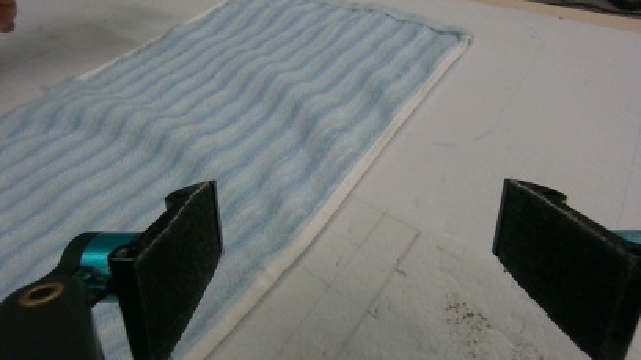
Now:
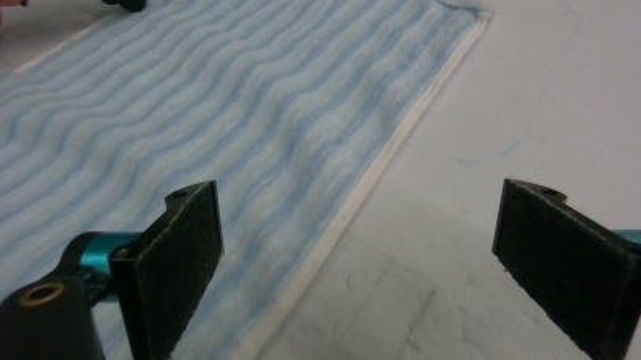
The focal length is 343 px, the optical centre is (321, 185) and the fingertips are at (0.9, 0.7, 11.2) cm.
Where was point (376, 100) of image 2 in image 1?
[376, 99]
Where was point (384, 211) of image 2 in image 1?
[380, 179]
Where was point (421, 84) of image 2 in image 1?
[413, 88]
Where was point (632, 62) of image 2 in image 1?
[585, 73]
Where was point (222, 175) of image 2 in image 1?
[249, 154]
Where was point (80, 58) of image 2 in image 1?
[130, 70]
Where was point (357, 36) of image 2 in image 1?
[361, 53]
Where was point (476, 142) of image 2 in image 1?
[456, 130]
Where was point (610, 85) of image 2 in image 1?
[567, 90]
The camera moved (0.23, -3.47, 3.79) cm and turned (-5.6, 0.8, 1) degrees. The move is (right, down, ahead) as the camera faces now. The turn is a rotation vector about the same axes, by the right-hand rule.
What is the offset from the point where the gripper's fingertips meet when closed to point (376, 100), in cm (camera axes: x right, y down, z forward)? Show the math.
Match in image 1: (376, 99)
Lens distortion: small
Corrected for the turn = (376, 99) rotated by (5.6, -0.8, -1) degrees = (371, 62)
Shift in y = 62 - 100 = -38 px
Pixels from centre = 62 - 185 = -123 px
Depth = (focal length × move down - pixels from centre × move ahead) / shift = (343 × (-3.47) - (-123) × 3.79) / (-38) = (-1190.21 - (-466.17)) / (-38) = -724.04 / (-38) = 19.1 cm
Right of the camera = (x - centre x) × depth / focal length = (376 - 321) × 19.1 / 343 = 3.1 cm
Down from the camera = (y - centre y) × depth / focal length = (100 - 185) × 19.1 / 343 = -4.7 cm
From the fingertips = (right, down, depth) - fingertips = (3.1, -4.7, 19.1) - (0.9, 0.7, 11.2) = (2.2, -5.4, 7.9) cm
Would the fingertips close on that exact spot? no
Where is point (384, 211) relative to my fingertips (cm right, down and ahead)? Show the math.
Match in image 1: (380, 179)
Lens distortion: small
Corrected for the turn = (380, 179) rotated by (5.6, -0.8, -1) degrees = (375, 144)
Shift in y = 144 - 211 = -67 px
Pixels from centre = 144 - 185 = -41 px
Depth = (focal length × move down - pixels from centre × move ahead) / shift = (343 × (-3.47) - (-41) × 3.79) / (-67) = (-1190.21 - (-155.39)) / (-67) = -1034.82 / (-67) = 15.4 cm
Right of the camera = (x - centre x) × depth / focal length = (384 - 321) × 15.4 / 343 = 2.8 cm
Down from the camera = (y - centre y) × depth / focal length = (211 - 185) × 15.4 / 343 = 1.2 cm
From the fingertips = (right, down, depth) - fingertips = (2.8, 1.2, 15.4) - (0.9, 0.7, 11.2) = (1.9, 0.5, 4.2) cm
Would the fingertips close on that exact spot? no
